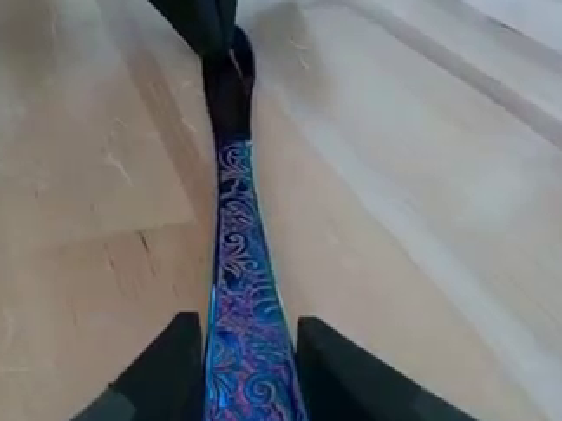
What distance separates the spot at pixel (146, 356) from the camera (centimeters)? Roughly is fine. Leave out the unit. 8
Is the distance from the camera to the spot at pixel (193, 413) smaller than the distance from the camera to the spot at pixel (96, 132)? Yep
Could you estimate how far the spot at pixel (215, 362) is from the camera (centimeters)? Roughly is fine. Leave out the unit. 10
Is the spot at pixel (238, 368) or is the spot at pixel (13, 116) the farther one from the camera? spot at pixel (13, 116)
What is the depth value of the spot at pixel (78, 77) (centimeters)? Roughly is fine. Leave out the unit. 21
